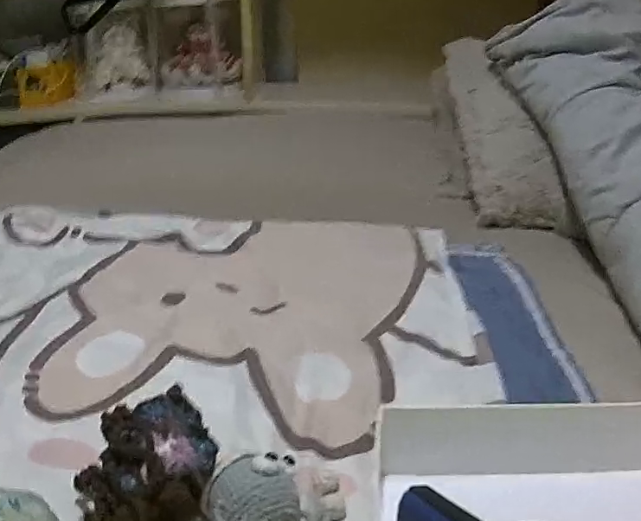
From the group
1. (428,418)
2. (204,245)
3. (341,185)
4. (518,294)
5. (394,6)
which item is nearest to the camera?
(428,418)

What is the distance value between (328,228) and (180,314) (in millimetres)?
211

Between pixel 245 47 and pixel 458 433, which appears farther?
pixel 245 47

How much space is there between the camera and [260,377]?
0.46m

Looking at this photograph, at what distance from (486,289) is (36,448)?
413 millimetres

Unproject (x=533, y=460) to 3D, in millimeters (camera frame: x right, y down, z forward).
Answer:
(135, 118, 367)

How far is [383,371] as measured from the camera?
18.51 inches

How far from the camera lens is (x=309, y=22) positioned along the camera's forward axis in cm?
137.1

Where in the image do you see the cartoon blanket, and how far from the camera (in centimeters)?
(182, 321), 52.4 centimeters

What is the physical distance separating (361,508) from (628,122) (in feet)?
1.89

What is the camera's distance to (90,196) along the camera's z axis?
0.80 metres

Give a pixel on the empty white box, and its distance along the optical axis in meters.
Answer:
[614, 442], 0.364 meters

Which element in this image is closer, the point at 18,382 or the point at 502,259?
the point at 18,382

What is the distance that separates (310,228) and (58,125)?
744 millimetres

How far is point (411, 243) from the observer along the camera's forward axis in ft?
2.14

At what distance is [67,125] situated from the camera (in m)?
1.16

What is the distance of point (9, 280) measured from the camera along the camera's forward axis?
1.893ft

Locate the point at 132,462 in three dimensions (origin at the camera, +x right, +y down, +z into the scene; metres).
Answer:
(-0.096, 0.105, 0.313)

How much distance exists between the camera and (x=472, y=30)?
1.35 metres
